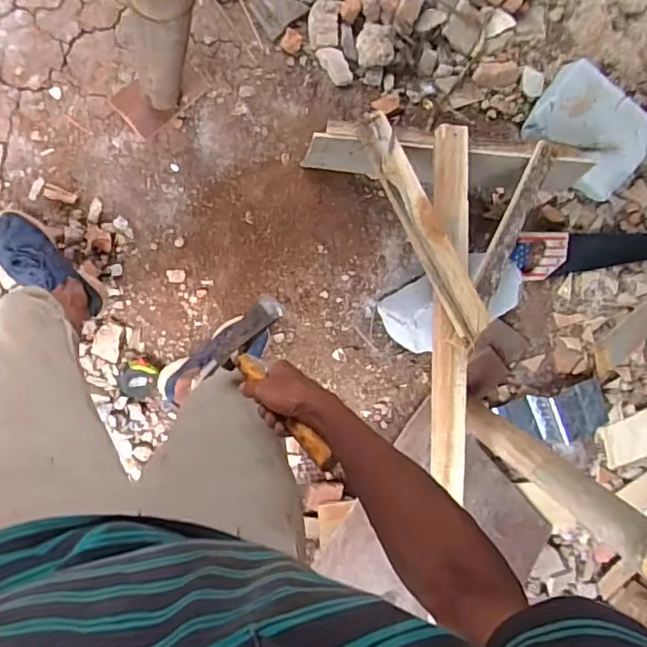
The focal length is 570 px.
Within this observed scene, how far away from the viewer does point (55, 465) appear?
56.4cm

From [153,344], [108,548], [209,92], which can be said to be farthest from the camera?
[153,344]

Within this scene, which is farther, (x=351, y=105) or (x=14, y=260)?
(x=351, y=105)

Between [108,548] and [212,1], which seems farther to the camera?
[212,1]

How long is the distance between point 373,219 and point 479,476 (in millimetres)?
677

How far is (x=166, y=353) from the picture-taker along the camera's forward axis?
4.293ft

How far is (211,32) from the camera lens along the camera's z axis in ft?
3.84

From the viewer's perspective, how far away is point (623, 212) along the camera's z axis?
1368mm

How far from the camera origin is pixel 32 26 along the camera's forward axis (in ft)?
3.58

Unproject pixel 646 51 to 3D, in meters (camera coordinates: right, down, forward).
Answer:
(0.743, -0.630, 1.281)

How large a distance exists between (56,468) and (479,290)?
794mm

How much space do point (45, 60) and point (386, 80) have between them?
2.380ft

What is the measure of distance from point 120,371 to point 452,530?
3.297 ft

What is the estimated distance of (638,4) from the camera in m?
1.26

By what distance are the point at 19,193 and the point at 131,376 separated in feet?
1.54

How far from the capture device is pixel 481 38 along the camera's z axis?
1.26 m

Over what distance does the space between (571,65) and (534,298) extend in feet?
1.77

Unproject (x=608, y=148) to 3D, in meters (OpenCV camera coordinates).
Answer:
(0.630, -0.391, 1.246)

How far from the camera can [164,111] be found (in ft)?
3.78

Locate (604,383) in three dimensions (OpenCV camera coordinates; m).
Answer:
(0.695, 0.144, 1.440)

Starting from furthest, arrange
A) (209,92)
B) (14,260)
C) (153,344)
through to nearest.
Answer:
(153,344) → (209,92) → (14,260)

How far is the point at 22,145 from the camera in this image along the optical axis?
3.822 feet

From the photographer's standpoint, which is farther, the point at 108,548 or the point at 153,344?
the point at 153,344
